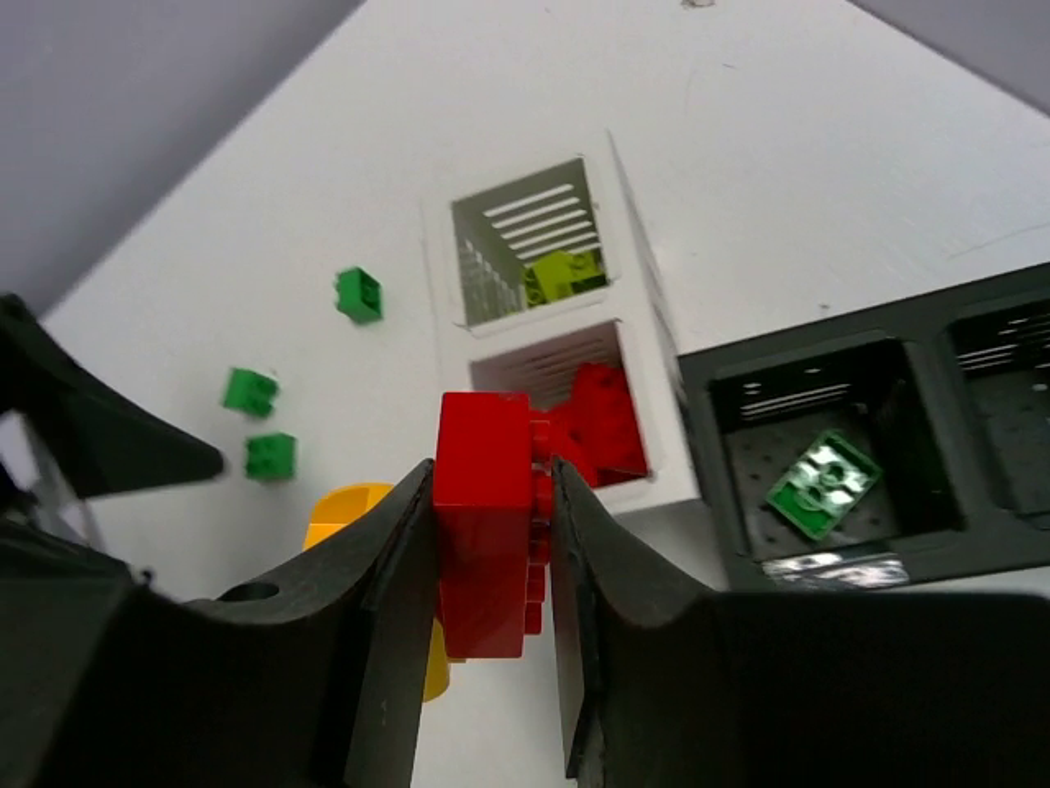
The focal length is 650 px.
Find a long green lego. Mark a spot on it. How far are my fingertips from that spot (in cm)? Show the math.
Where the fingertips would meet: pixel (498, 475), depth ≈ 14.9 cm
Long green lego: pixel (826, 483), depth ≈ 32.5 cm
Forward = object depth − fingertip depth = 32.5 − 14.9 = 17.6 cm
Right of the fingertips ≈ 15.9 cm
Down from the fingertips ≈ 2.4 cm
Distance = √(forward² + right² + down²) = √(17.6² + 15.9² + 2.4²) = 23.8 cm
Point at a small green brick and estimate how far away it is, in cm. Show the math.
Location: (358, 294)
Edge pixels: (358, 268), (358, 322)
Size in pixels = 322 − 268 = 54 px
True size ≈ 4.0 cm
Depth = focal length × true size ÷ size in pixels = 650 × 4.0 ÷ 54 = 48.1 cm
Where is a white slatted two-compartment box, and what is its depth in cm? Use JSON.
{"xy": [497, 220], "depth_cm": 36.0}
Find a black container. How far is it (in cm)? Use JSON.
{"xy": [931, 381], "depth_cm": 24.1}
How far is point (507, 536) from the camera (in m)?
0.129
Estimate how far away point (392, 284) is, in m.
0.503
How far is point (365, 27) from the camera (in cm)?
59.4
